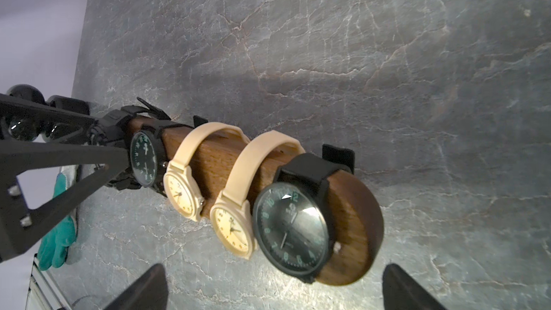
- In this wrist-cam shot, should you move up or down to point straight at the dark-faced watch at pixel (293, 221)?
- Should be up.
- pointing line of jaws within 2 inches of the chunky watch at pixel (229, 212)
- yes
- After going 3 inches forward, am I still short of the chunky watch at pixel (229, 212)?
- no
